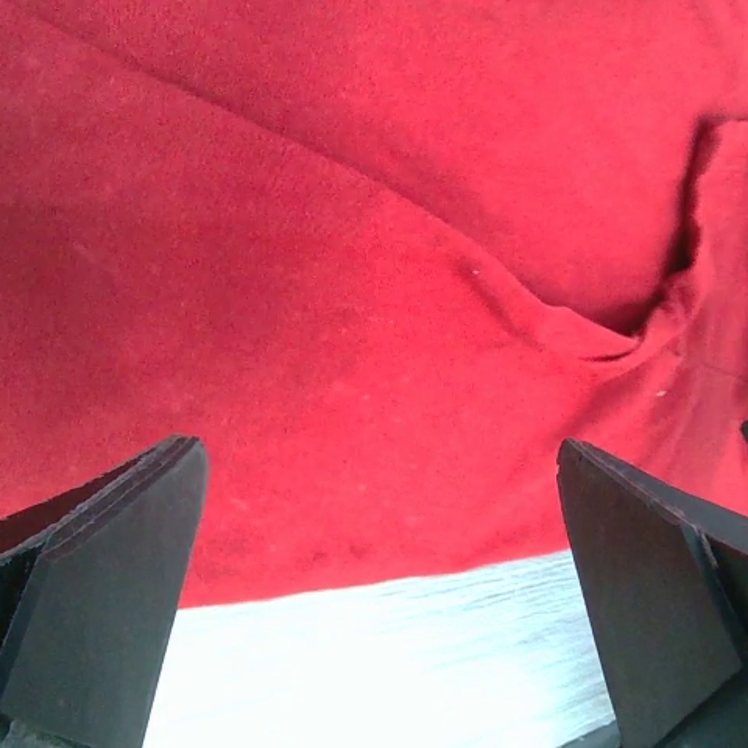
The camera sees the red fabric at x=384, y=248 at a depth of 0.206 m.
